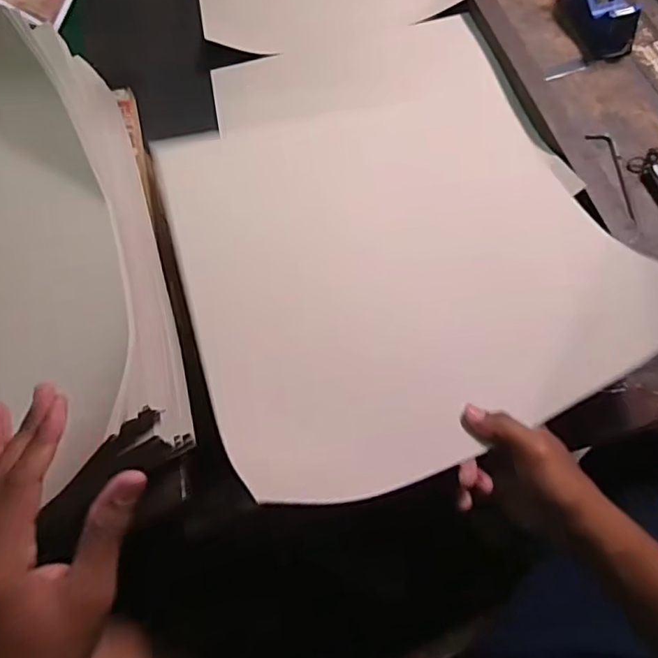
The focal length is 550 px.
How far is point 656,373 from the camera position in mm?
592

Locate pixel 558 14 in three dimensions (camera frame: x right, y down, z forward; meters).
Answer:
(0.394, -0.538, 0.810)

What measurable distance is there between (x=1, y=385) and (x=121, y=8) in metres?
0.682

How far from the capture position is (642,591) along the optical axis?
421 mm

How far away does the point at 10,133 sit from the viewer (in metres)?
0.602

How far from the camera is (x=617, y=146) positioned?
710 millimetres

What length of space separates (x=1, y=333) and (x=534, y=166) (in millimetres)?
653

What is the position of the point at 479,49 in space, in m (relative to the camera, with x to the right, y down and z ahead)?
(0.246, -0.455, 0.793)

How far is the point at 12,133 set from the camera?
1.981 feet

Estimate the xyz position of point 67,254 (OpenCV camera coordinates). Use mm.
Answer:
(-301, -99, 672)

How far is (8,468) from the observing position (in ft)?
1.135

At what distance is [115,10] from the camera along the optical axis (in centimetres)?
92.0

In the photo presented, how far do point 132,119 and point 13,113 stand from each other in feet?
0.413

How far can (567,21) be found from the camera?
79.4 cm

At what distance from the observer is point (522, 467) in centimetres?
45.0

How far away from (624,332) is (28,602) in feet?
1.553
